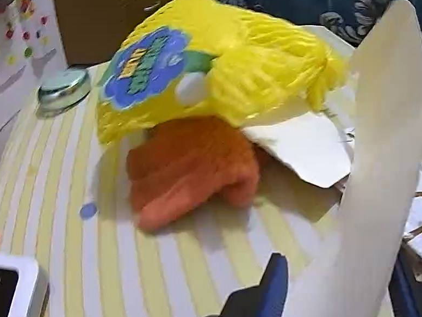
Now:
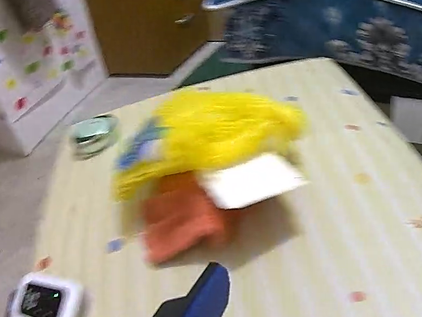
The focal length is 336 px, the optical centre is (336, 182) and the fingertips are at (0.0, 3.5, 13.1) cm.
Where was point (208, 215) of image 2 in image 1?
[226, 162]
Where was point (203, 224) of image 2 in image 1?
[219, 174]
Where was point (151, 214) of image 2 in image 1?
[140, 166]
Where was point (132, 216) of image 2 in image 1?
[113, 172]
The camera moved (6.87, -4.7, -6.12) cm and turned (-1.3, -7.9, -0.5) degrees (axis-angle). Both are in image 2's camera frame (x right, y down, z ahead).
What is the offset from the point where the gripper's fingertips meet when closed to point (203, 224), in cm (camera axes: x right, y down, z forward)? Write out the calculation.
Same point in image 1: (219, 174)
Lens distortion: too large to triangulate
Depth by eye ≈ 25.1 cm
Right of the camera ≈ -10.6 cm
Down from the camera ≈ 3.4 cm
Offset = (right, down, depth) − fingertips = (-10.6, 3.4, 25.1) − (0.0, 3.5, 13.1) = (-10.6, -0.1, 12.0) cm
Between the fingers? no
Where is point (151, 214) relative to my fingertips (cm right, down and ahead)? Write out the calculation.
Same point in image 1: (140, 166)
Lens distortion: too large to triangulate
Depth by eye ≈ 28.1 cm
Right of the camera ≈ -17.4 cm
Down from the camera ≈ 3.0 cm
Offset = (right, down, depth) − fingertips = (-17.4, 3.0, 28.1) − (0.0, 3.5, 13.1) = (-17.4, -0.5, 15.0) cm
Between the fingers? no
